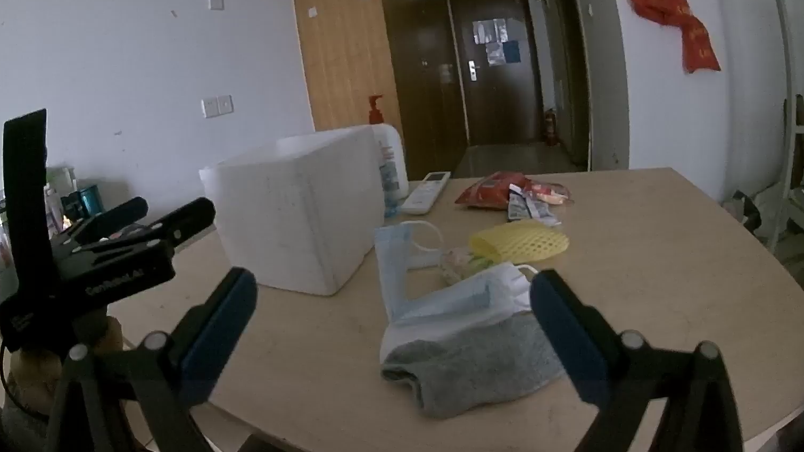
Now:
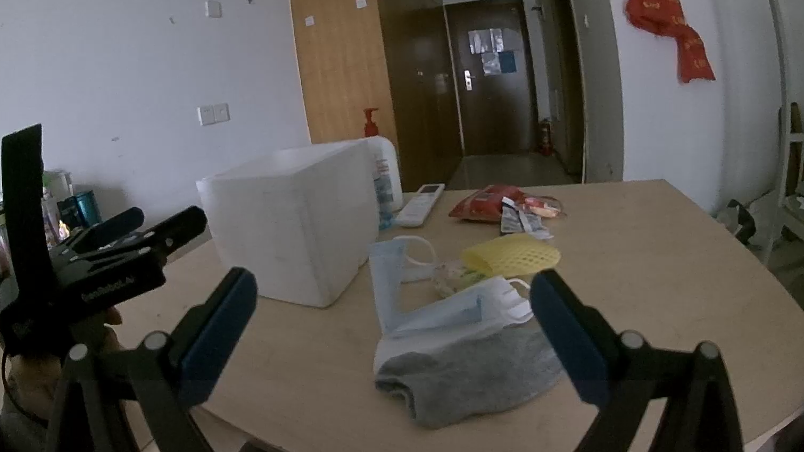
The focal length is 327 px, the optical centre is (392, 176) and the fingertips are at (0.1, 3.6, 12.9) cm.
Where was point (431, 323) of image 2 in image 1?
[438, 310]
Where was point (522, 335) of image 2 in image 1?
[531, 322]
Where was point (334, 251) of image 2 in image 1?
[339, 238]
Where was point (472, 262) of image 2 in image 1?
[480, 248]
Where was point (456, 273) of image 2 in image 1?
[464, 259]
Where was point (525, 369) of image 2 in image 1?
[535, 356]
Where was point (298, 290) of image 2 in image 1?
[302, 278]
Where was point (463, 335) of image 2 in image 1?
[471, 322]
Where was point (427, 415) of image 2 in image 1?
[434, 404]
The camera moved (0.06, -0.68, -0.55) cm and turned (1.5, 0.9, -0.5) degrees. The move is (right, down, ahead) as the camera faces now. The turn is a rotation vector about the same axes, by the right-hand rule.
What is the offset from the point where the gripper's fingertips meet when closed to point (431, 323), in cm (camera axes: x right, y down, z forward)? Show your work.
Match in image 1: (438, 310)
Lens distortion: small
Corrected for the turn = (438, 310) rotated by (-1.5, -0.9, 0.5) degrees = (432, 320)
Parallax in y = 320 - 323 = -3 px, too small to triangulate
Estimated depth: about 26.5 cm
Right of the camera: about 3.4 cm
Down from the camera: about 12.9 cm
Offset = (right, down, depth) - fingertips = (3.4, 12.9, 26.5) - (0.1, 3.6, 12.9) = (3.3, 9.3, 13.6) cm
Would the fingertips close on that exact spot? no
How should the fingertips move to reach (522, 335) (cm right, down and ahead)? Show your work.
Match in image 1: (531, 322)
Lens distortion: too large to triangulate
Estimated depth: about 23.8 cm
Right of the camera: about 11.0 cm
Down from the camera: about 13.4 cm
Offset = (right, down, depth) - fingertips = (11.0, 13.4, 23.8) - (0.1, 3.6, 12.9) = (10.9, 9.8, 10.9) cm
Would the fingertips close on that exact spot? no
